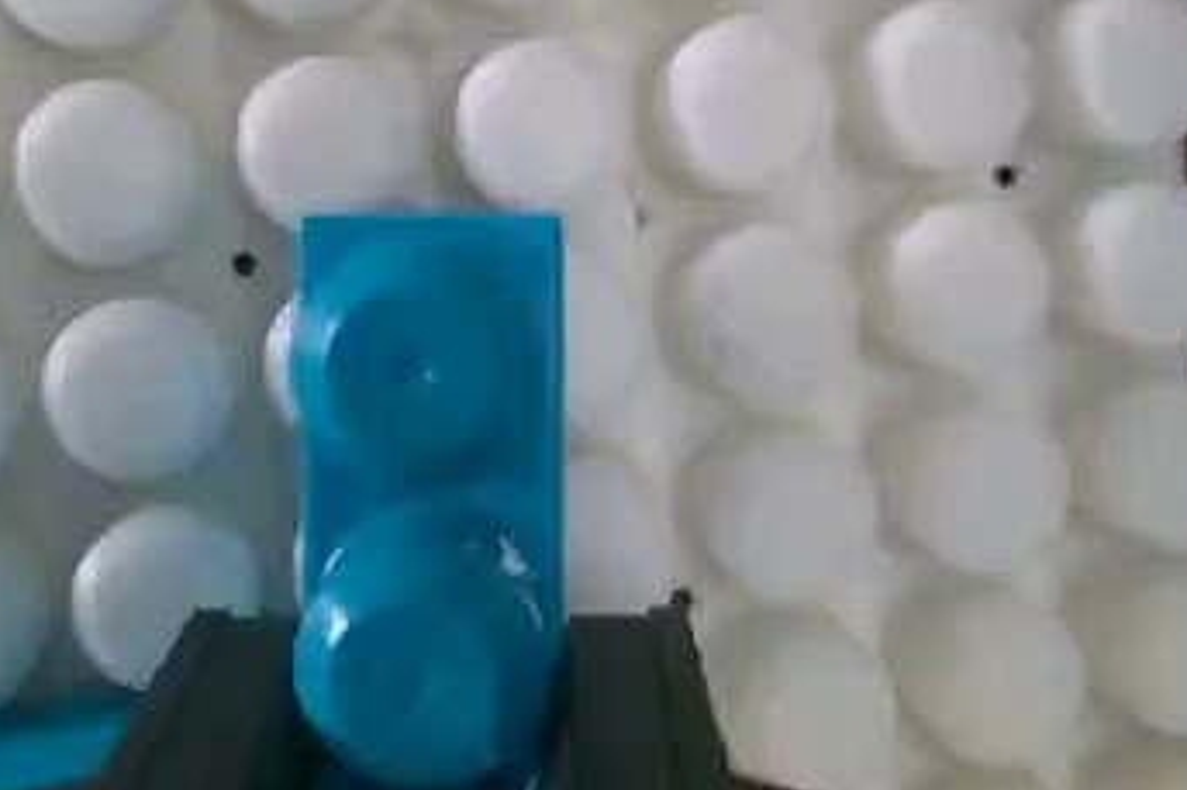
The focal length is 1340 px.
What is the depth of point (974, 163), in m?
0.21
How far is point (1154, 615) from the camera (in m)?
0.21
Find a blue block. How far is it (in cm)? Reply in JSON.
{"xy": [426, 332], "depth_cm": 13.0}
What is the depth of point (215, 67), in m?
0.20
